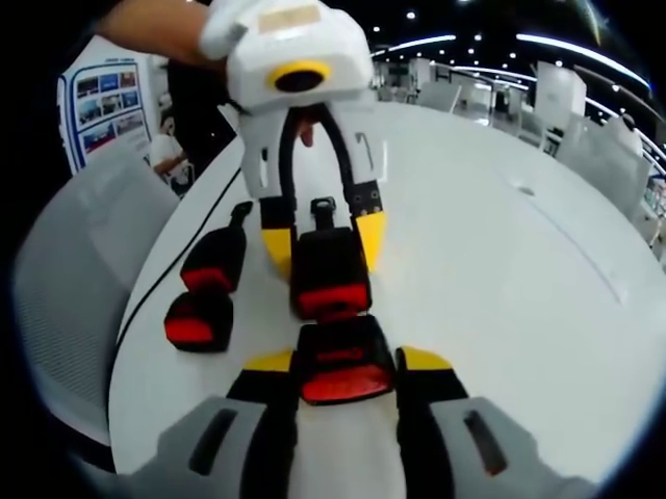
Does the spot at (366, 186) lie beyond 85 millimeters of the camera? Yes
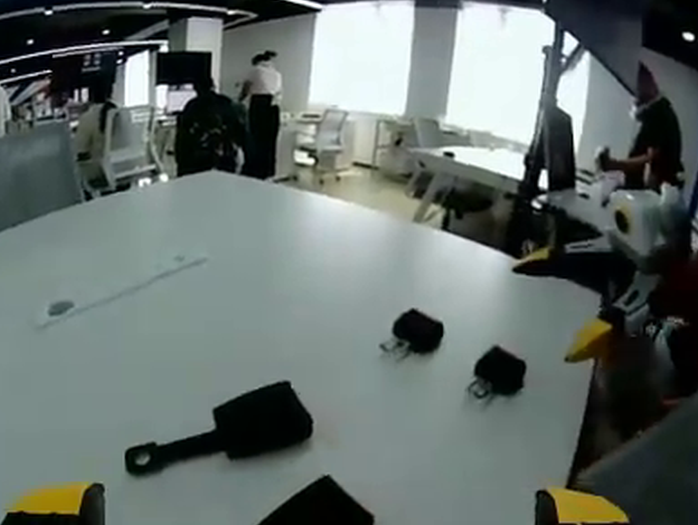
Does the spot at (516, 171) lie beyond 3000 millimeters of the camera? No
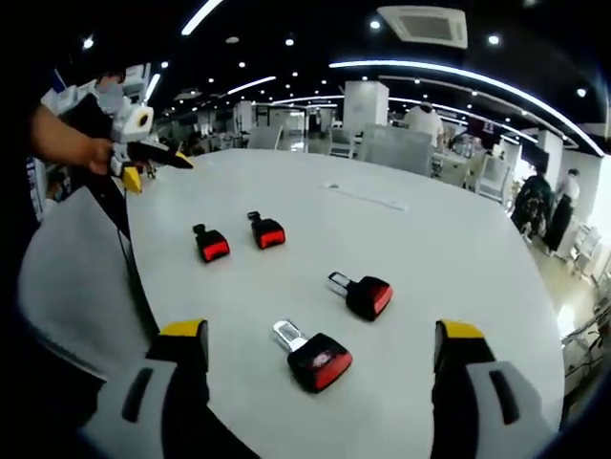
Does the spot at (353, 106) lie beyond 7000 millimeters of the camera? No
